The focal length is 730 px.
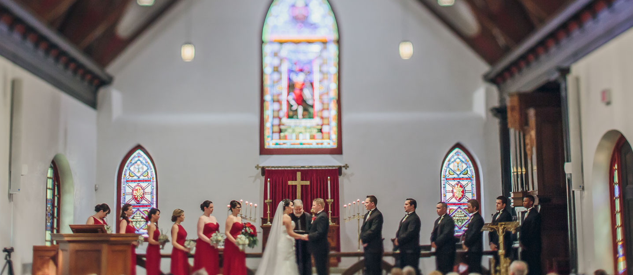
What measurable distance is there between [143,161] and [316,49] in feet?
12.4

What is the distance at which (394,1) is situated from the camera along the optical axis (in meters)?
13.6

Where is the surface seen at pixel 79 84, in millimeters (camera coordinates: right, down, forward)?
(-3970, -885, 12278)

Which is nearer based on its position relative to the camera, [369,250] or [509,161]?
[369,250]

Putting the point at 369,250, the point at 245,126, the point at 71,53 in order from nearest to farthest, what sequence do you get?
the point at 369,250 < the point at 71,53 < the point at 245,126

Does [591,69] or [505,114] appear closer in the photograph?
[591,69]

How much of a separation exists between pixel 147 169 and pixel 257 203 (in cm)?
210

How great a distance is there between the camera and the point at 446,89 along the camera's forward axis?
13419 mm

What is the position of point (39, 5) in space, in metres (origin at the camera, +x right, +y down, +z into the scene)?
(-3.81, -1.81, 10.10)

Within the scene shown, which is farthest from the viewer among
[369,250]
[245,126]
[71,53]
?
[245,126]

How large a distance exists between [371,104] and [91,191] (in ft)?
17.1

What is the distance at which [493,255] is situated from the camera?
9939mm

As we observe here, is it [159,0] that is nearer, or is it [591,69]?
[591,69]

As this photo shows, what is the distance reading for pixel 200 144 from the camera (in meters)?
13.2

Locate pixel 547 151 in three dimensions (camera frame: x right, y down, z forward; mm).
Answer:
(3212, 190, 10230)

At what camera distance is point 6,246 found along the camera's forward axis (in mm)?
9431

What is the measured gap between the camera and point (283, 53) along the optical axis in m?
13.7

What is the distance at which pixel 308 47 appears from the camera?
44.9ft

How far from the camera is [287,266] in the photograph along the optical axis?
8.52 m

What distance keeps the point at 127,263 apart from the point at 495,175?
726 centimetres

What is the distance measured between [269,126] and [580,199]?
5887 mm

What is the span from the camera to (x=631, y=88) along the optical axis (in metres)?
8.41

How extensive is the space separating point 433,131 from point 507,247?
12.8 ft
